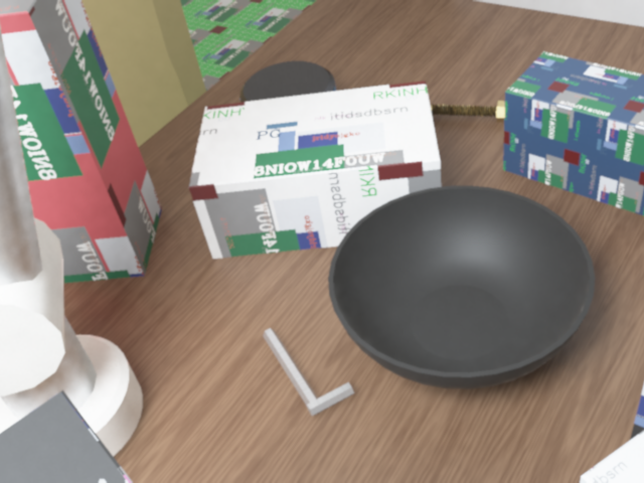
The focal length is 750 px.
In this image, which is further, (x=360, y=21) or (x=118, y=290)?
(x=360, y=21)

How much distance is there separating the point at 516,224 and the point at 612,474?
29.3cm

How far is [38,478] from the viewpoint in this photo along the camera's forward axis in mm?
190

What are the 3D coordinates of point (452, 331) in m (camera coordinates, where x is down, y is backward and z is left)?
(0.057, -0.475, -0.083)

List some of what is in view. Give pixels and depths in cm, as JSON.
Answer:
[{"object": "hex key", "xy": [301, 380], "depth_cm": 46.1}, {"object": "bowl", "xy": [461, 286], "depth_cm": 50.2}, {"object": "box", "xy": [607, 133], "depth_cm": 50.6}]

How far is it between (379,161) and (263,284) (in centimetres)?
12.1

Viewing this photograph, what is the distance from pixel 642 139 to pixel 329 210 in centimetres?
21.5

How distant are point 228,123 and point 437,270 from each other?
191mm

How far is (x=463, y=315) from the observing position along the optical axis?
0.484 meters

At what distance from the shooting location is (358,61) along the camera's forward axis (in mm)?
738

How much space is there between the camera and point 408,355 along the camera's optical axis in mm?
465

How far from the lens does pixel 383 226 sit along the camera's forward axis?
504mm

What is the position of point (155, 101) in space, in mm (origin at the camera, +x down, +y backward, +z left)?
(-205, -1105, 243)

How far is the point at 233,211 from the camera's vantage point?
52.9cm

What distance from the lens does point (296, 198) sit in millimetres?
521

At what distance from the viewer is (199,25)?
8.142 feet
